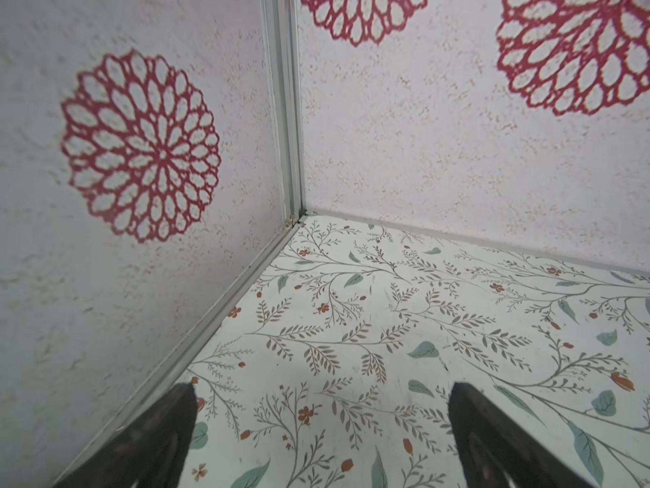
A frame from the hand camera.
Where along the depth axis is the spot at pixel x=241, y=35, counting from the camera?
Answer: I'd estimate 35 cm.
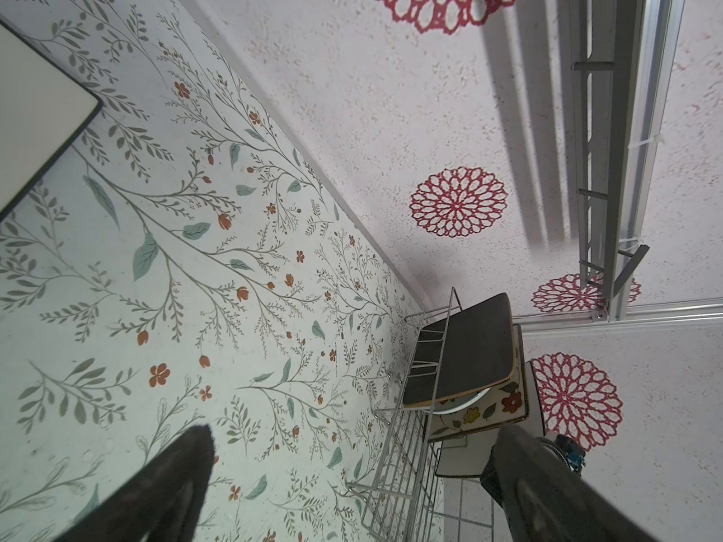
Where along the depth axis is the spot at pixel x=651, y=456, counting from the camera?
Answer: I'd estimate 63 cm.
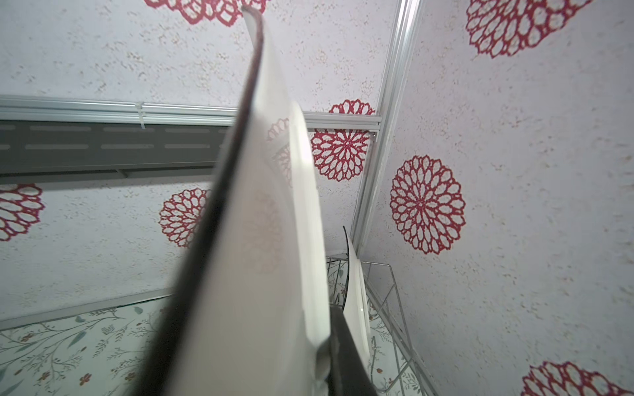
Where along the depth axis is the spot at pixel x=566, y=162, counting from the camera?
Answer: I'd estimate 28 cm.
